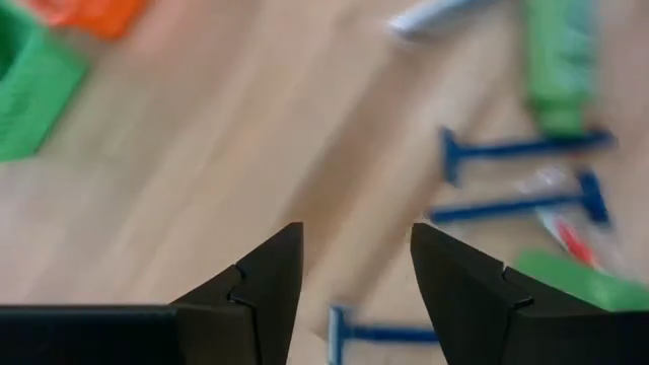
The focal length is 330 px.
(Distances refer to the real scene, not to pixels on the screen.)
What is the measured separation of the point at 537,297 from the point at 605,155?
23.8 centimetres

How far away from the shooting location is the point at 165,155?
251 millimetres

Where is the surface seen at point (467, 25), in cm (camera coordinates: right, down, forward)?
(10.3, -11.6, 23.7)

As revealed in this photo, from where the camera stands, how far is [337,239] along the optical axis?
24.3cm

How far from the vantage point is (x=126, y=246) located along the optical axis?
253 millimetres

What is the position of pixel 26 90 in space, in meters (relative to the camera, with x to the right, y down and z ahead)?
(-0.191, -0.061, 0.208)

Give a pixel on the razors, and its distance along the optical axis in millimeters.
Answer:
(517, 207), 230 millimeters

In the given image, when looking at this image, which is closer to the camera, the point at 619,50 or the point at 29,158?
the point at 619,50

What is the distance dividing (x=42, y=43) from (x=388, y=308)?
0.283 m

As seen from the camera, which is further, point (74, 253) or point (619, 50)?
point (74, 253)

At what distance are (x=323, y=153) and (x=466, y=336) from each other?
0.605ft

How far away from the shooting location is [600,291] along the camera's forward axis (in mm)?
160

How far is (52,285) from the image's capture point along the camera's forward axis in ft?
0.841

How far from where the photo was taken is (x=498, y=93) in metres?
0.237

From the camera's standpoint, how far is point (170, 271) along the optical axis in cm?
25.1

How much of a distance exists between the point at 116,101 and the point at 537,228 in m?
0.331

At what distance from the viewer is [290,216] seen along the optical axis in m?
0.246
